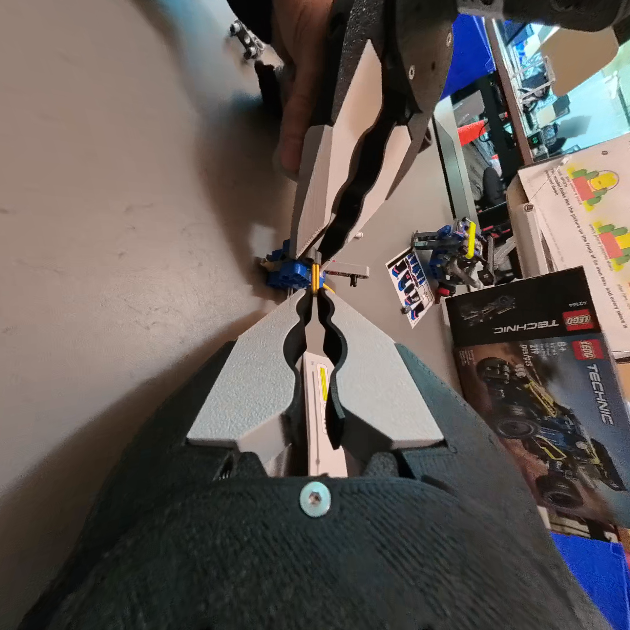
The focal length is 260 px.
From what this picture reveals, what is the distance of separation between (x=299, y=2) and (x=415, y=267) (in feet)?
0.85

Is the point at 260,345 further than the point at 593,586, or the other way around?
the point at 593,586

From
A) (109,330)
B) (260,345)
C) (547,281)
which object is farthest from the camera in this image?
(547,281)

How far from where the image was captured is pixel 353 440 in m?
0.07

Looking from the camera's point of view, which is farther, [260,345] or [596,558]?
[596,558]

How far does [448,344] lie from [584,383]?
0.13 meters

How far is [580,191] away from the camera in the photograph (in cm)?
36.3

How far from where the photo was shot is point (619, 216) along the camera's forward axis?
1.134ft

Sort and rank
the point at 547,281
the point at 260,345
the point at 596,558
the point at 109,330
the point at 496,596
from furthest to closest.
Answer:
the point at 596,558 > the point at 547,281 > the point at 109,330 > the point at 260,345 > the point at 496,596

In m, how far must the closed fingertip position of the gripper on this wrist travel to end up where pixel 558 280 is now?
0.29

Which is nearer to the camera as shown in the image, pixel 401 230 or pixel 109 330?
pixel 109 330

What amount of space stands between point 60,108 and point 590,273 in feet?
1.74

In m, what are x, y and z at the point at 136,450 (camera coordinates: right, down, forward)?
(-0.041, 0.031, 0.061)

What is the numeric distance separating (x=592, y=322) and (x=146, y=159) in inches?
15.59

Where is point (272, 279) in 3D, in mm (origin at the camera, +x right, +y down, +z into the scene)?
(-27, -23, 169)

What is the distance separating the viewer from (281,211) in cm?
19.6

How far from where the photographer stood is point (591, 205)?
14.05 inches

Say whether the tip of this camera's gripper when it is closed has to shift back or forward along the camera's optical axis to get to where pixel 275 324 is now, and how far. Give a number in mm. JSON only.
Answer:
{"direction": "back", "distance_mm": 50}

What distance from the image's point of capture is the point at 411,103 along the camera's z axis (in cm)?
15.5

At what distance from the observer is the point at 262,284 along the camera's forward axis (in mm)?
172

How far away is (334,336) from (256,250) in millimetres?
100

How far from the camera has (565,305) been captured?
0.912 feet

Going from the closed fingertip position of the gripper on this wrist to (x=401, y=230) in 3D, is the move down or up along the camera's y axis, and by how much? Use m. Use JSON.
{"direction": "up", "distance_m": 0.090}

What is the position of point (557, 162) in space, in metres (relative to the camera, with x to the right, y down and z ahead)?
(0.345, -0.217, 0.376)

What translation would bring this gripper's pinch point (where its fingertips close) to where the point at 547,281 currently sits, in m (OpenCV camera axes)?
(0.254, -0.022, 0.137)

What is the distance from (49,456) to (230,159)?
177 mm

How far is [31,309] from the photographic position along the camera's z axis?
0.326ft
